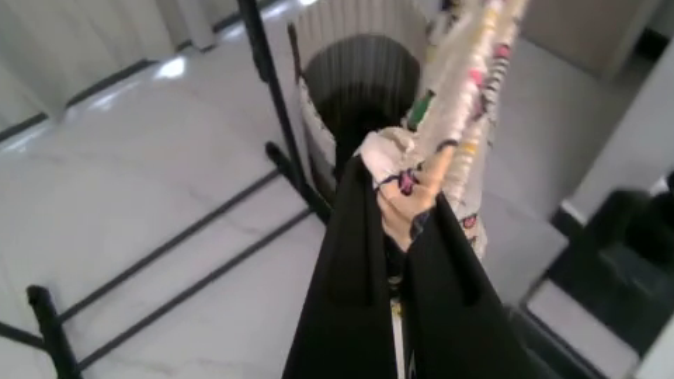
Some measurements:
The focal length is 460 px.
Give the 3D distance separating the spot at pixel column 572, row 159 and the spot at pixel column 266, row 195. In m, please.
Approx. 0.89 m
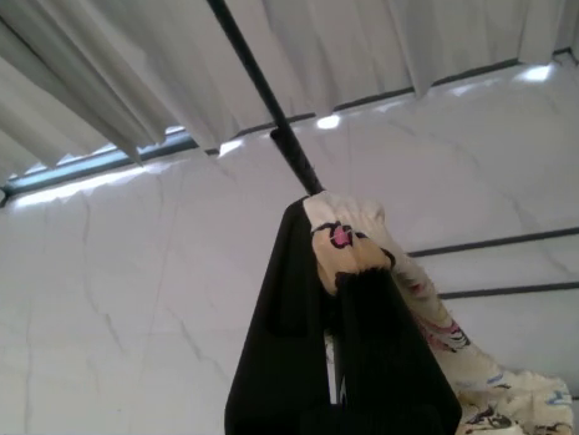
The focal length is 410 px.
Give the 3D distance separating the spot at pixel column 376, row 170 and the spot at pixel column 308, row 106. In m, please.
Approx. 0.42 m
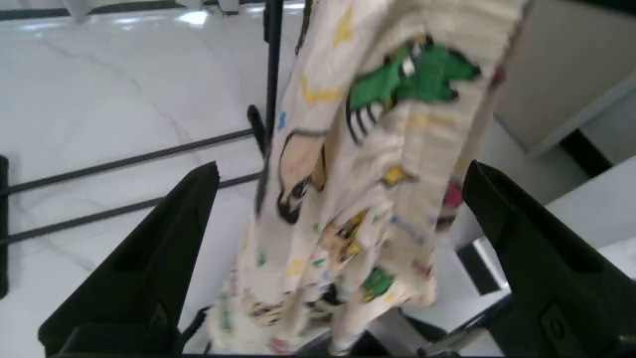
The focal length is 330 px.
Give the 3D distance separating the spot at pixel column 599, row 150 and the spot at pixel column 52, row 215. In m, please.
Approx. 1.85 m
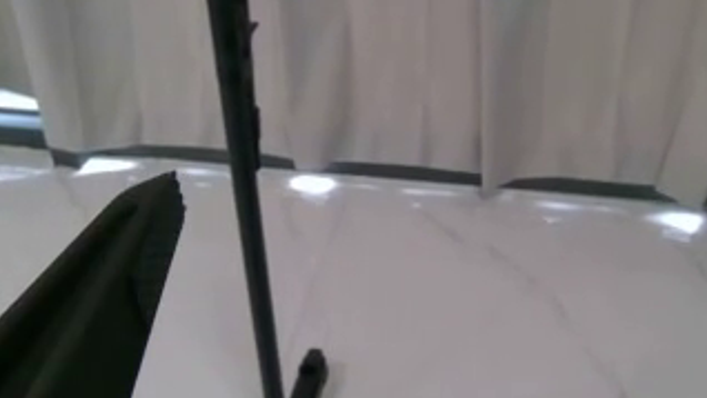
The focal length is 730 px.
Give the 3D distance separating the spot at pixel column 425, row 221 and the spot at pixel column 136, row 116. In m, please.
Approx. 0.70 m
